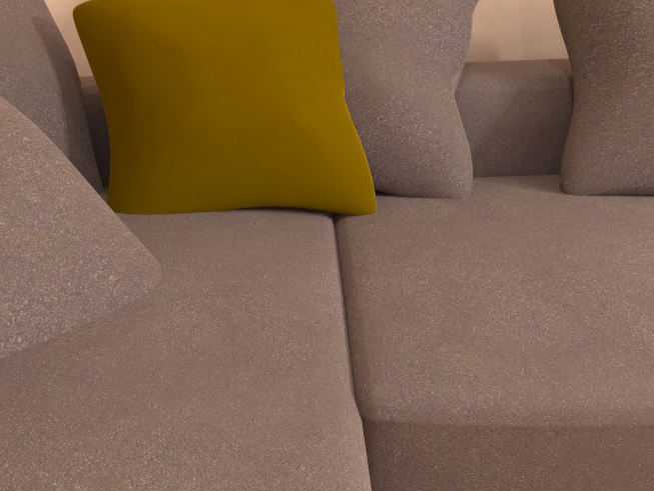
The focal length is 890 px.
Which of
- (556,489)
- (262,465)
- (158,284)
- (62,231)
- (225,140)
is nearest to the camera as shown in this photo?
(262,465)

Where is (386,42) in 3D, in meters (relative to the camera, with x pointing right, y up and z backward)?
(0.13, 0.43, -1.89)

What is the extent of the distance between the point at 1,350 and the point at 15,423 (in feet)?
0.58

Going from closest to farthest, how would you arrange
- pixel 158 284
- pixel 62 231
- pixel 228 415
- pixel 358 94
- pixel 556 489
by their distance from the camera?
pixel 228 415, pixel 556 489, pixel 62 231, pixel 158 284, pixel 358 94

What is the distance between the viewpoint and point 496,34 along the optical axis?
2.44 metres

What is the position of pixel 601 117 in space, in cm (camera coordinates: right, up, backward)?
(57, 27, -188)

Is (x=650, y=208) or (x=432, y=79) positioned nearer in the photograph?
(x=650, y=208)

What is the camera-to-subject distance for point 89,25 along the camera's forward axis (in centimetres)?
182

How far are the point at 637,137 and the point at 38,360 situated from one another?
1.26 m

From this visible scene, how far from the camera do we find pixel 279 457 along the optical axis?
1.03 meters

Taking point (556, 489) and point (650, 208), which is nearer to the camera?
point (556, 489)

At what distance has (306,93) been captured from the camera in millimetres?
1787

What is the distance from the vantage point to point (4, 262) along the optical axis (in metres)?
1.23

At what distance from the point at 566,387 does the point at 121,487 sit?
595 millimetres

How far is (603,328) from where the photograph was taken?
1309 millimetres

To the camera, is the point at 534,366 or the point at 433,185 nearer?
the point at 534,366

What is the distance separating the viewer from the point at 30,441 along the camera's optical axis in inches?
39.9

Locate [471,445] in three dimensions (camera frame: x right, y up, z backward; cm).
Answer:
(19, -26, -119)

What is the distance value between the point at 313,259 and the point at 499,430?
525 millimetres

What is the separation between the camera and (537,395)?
3.90 feet

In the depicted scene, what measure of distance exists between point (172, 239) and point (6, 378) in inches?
20.8

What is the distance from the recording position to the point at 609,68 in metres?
1.88

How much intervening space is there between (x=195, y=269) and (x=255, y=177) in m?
0.34
